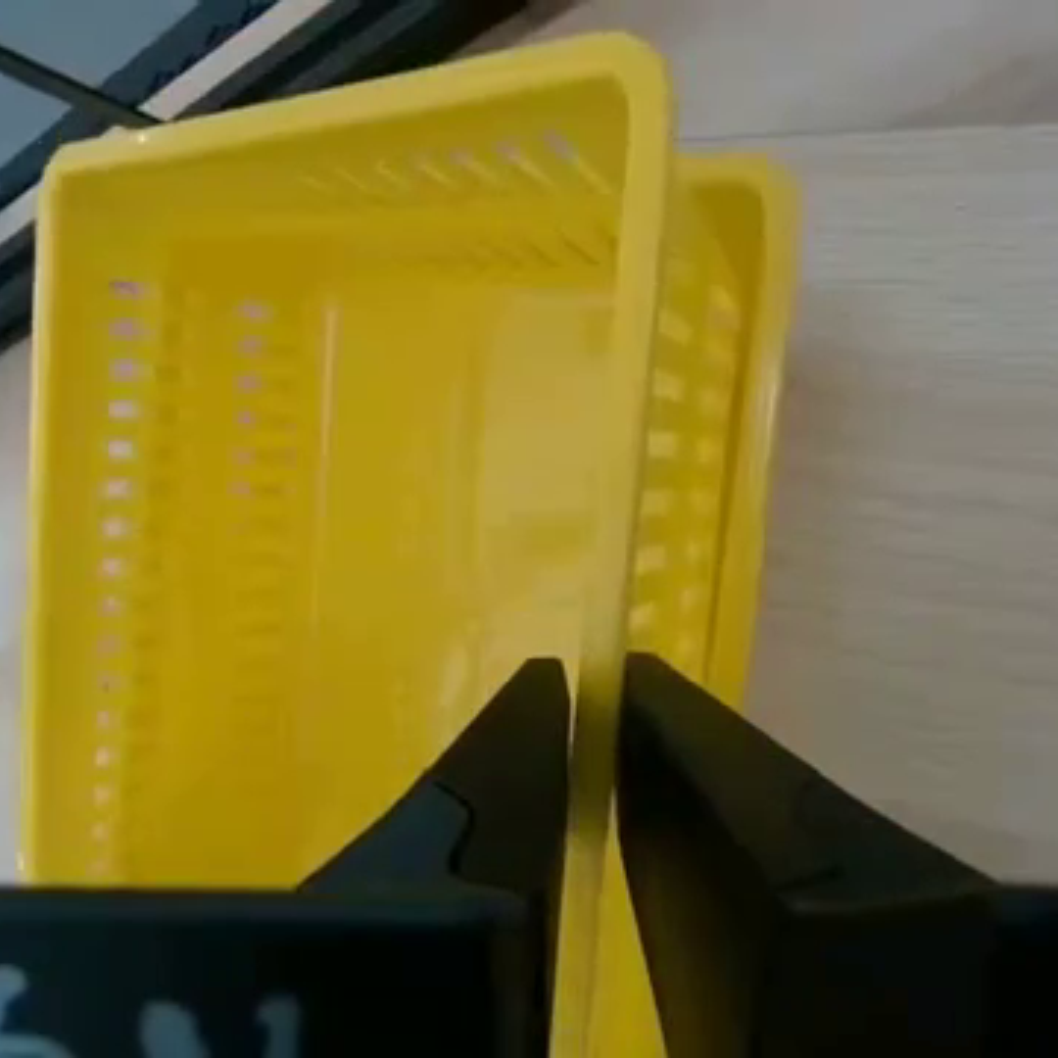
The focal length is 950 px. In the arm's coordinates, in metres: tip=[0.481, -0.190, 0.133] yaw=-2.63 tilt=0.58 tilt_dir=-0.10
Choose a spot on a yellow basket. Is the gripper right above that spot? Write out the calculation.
Yellow basket: pixel (339, 504)
Spot straight below the gripper: (688, 649)
Gap right in the picture ≈ -0.080 m
Gap up in the picture ≈ 0.022 m
Picture right, in the arm's axes = (cos(yaw), sin(yaw)) = (cos(-2.63), sin(-2.63)) = (-0.872, -0.490)
Picture up, in the arm's axes = (-sin(yaw), cos(yaw)) = (0.490, -0.872)
Move = gap right × picture right + gap up × picture up = -0.080 × (-0.872, -0.490) + 0.022 × (0.490, -0.872) = (0.081, 0.020) m
Goal = tip + move = (0.481, -0.190) + (0.081, 0.020) = (0.562, -0.170) m
Length of the move = √(0.081² + 0.020²) = 0.083 m
Lined up (within 0.02 m)? 0.083 ≥ 0.02, so no
